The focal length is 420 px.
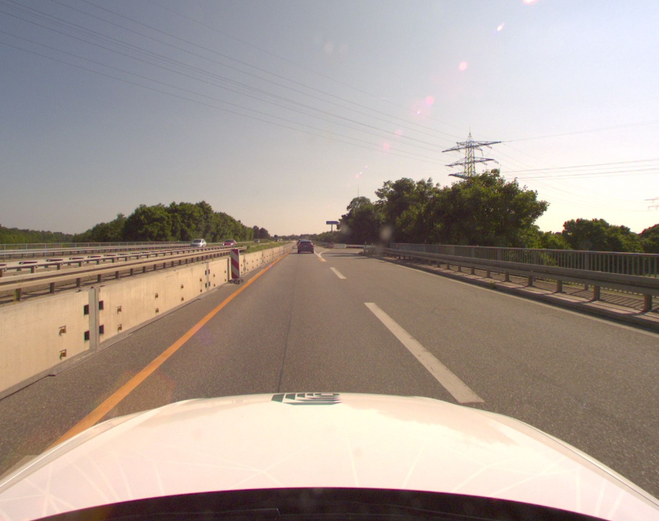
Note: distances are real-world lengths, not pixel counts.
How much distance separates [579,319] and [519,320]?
1038 millimetres

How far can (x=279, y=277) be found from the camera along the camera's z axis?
16136 millimetres

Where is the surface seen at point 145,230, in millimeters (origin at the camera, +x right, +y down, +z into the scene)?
(-32504, -5297, 70977)

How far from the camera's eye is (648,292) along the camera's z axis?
7.85 meters

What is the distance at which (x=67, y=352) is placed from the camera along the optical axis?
4893mm

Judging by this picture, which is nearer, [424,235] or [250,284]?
[250,284]

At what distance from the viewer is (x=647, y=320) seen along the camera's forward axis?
7.28 m

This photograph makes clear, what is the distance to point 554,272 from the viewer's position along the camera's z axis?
10.7 m

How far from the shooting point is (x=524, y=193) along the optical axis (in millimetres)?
28127

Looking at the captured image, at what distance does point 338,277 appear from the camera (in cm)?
1618

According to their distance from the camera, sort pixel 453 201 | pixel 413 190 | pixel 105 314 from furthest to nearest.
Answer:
pixel 413 190 → pixel 453 201 → pixel 105 314

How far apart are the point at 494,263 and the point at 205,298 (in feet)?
29.5

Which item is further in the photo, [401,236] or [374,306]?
[401,236]

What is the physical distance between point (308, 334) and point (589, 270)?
8.41m

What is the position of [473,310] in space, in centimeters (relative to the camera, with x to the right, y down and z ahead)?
(290, 99, 882)

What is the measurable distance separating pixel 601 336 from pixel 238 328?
5607 millimetres

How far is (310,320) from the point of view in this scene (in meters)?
7.76

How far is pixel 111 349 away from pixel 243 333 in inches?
76.0

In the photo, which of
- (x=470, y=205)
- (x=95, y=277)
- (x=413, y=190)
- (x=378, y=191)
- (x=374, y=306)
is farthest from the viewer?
(x=378, y=191)

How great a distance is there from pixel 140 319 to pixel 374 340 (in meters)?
4.03

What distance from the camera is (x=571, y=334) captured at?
6707mm

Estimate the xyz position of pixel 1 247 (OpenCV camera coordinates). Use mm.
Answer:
(-24292, -911, 29100)

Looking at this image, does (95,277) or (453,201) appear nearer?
(95,277)
